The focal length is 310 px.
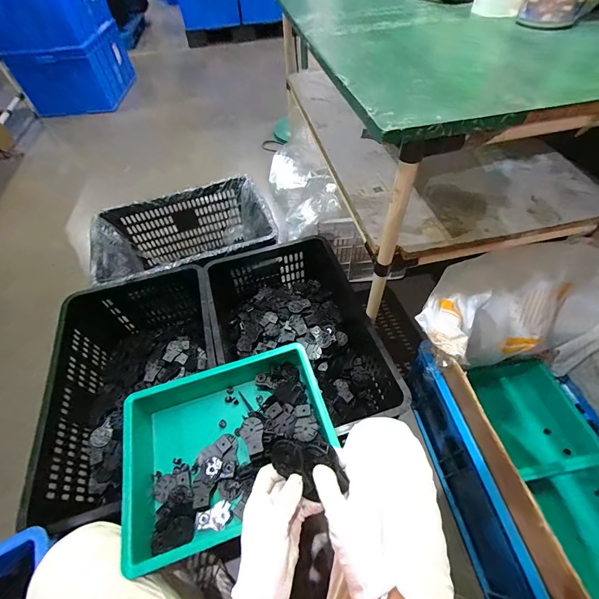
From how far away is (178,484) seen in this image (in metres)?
0.536

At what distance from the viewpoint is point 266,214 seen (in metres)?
0.942

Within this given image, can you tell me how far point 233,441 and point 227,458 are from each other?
31 millimetres

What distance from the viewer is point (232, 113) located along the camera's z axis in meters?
1.788

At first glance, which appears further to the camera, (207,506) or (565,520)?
(565,520)

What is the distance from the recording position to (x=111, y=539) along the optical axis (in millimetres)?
446

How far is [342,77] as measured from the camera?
1.545 ft

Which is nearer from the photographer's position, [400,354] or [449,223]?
[449,223]

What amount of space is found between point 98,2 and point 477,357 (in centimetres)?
257.6

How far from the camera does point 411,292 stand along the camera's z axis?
3.517ft

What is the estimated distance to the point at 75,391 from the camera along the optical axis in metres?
0.764

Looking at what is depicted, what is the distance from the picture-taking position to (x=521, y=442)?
2.791 feet

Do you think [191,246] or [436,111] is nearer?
[436,111]

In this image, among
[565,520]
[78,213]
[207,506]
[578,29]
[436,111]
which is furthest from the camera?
[78,213]

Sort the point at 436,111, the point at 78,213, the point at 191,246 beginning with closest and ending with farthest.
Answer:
the point at 436,111, the point at 191,246, the point at 78,213

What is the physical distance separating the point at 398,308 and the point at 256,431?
700 mm

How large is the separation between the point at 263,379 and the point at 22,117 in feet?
7.262

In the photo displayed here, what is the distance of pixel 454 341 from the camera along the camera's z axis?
67.0cm

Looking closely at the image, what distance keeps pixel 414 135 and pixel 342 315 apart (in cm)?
54.8

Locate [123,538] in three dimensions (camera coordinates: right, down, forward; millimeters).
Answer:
(-247, 336, 440)

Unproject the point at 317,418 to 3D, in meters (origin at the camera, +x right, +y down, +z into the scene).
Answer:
(0.032, 0.213, 0.558)

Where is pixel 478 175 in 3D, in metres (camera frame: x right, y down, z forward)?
(0.410, -0.285, 0.706)

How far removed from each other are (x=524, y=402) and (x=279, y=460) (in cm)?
82.1
